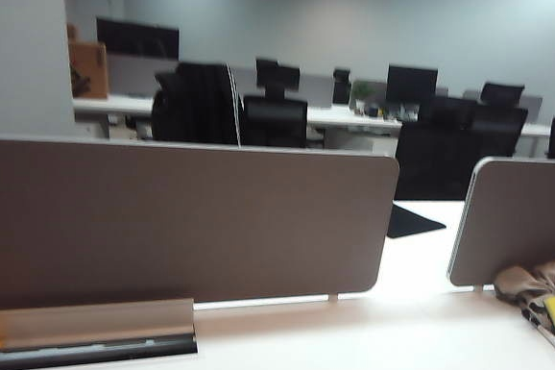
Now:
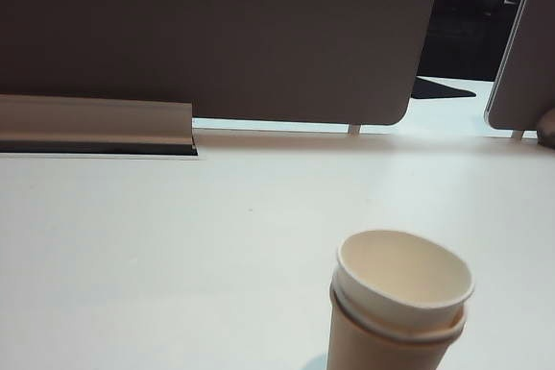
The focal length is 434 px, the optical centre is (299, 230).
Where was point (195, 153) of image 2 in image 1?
[195, 349]
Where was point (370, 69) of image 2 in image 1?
[344, 253]
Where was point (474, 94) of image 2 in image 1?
[444, 226]
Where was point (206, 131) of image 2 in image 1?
[206, 313]
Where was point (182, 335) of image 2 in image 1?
out of view
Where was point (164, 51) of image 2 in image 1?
[171, 258]
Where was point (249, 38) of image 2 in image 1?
[241, 242]
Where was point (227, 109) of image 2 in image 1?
[223, 294]
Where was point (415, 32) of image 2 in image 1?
[380, 223]
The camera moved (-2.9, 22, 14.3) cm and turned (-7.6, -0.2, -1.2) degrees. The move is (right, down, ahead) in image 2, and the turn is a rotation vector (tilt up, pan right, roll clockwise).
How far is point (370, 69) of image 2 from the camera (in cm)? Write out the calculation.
In image 1: (344, 253)
Lens distortion: small
Without the rotation = (344, 253) rotated by (7.6, 0.2, 1.2) degrees = (346, 196)
Parallax in y = 196 - 69 = 127 px
Pixels from centre = 196 - 230 = -34 px
Depth = (focal length × move down - pixels from centre × move ahead) / parallax = (434 × 22 - (-34) × 14.3) / 127 = (9548 - (-486.2)) / 127 = 10034.2 / 127 = 79.0 cm
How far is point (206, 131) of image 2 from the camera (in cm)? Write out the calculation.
In image 1: (206, 313)
Lens distortion: small
Without the rotation = (206, 313) rotated by (7.6, 0.2, 1.2) degrees = (208, 253)
Parallax in y = 253 - 131 = 122 px
Pixels from centre = 253 - 230 = 23 px
Depth = (focal length × move down - pixels from centre × move ahead) / parallax = (434 × 22 - 23 × 14.3) / 122 = (9548 - 328.9) / 122 = 9219.1 / 122 = 75.6 cm
